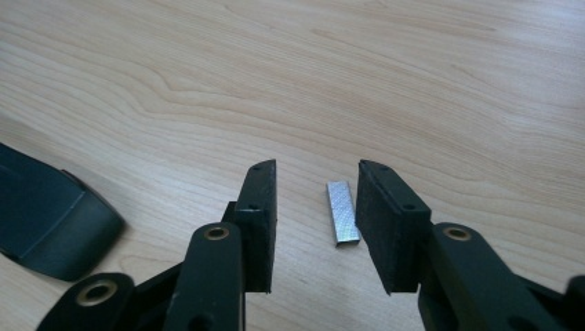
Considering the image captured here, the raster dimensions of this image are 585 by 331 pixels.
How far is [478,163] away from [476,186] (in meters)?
0.02

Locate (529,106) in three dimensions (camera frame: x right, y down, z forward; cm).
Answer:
(16.3, -4.0, 20.5)

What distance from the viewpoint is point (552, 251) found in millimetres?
155

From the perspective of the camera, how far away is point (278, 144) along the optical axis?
0.650ft

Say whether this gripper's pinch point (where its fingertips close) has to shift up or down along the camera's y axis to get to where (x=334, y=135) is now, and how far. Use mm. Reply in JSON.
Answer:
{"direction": "up", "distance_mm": 26}

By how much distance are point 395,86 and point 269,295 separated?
0.17 metres

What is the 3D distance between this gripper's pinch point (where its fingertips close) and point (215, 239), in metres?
0.05

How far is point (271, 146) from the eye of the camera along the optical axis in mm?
197

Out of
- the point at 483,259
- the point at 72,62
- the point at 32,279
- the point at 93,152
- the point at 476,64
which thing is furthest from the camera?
the point at 72,62

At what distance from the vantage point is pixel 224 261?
60 millimetres

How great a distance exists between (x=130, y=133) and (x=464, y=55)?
25.7 centimetres

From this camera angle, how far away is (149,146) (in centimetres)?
20.2

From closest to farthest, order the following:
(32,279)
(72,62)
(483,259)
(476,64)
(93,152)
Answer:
(483,259) < (32,279) < (93,152) < (476,64) < (72,62)

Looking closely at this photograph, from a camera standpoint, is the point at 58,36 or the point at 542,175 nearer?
the point at 542,175

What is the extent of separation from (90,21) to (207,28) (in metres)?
0.12

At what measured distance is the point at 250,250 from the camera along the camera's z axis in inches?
3.01

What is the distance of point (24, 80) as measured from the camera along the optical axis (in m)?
0.24

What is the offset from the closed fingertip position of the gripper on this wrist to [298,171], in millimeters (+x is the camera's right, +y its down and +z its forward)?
(-5, -2, 74)

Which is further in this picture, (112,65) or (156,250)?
(112,65)

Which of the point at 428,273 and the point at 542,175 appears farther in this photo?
the point at 542,175

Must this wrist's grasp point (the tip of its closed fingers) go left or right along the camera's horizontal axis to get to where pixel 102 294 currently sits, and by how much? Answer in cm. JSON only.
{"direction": "left", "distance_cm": 4.4}

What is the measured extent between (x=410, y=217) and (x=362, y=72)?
18.0cm

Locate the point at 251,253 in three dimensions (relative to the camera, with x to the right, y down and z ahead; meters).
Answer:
(-0.010, 0.023, 0.077)

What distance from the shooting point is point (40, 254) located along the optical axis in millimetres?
151

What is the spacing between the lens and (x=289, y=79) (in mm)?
228

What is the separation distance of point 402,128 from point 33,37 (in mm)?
328

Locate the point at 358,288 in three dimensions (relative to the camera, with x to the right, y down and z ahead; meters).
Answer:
(0.033, 0.062, 0.151)
